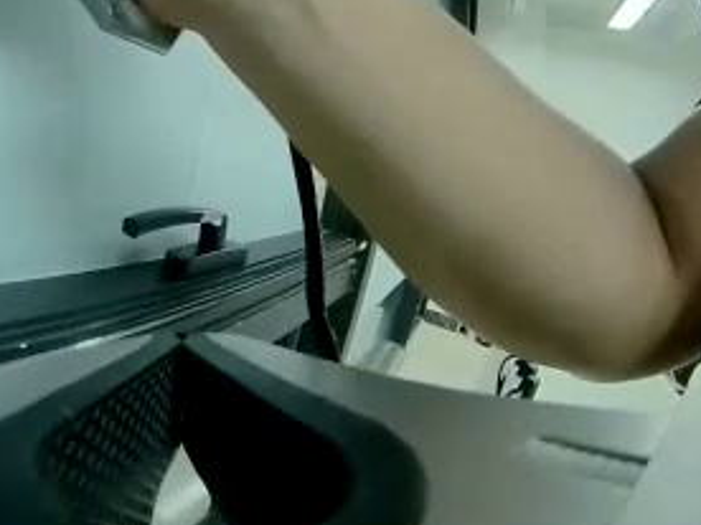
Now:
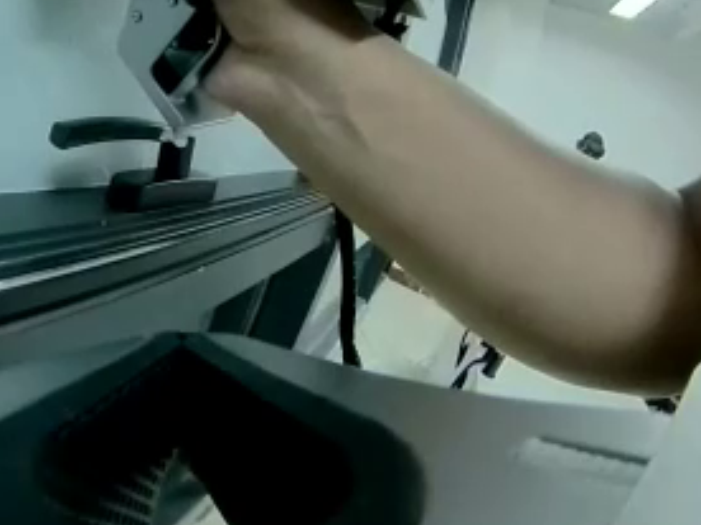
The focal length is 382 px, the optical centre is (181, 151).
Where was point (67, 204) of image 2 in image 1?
[131, 277]
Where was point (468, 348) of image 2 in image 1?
[505, 381]
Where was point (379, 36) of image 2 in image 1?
moved
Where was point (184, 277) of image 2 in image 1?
[225, 331]
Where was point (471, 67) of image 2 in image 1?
hidden
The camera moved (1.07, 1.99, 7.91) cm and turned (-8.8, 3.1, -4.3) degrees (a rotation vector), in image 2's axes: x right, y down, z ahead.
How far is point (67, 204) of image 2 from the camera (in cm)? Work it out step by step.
Match in image 1: (131, 277)
Lens distortion: small
Without the rotation = (131, 277) rotated by (8.8, -3.1, 4.3) degrees = (105, 211)
Shift in x = 105 - 67 = 38 px
Pixels from centre = 105 - 181 = -76 px
Depth = (focal length * move right - pixels from centre * move ahead) / shift = (382 * 1.07 - (-76) * 7.91) / 38 = (408.74 - (-601.16)) / 38 = 1009.9 / 38 = 26.6 cm
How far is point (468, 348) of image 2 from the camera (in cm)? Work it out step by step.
Match in image 1: (505, 381)
Lens distortion: too large to triangulate
Depth by eye ~ 108.5 cm
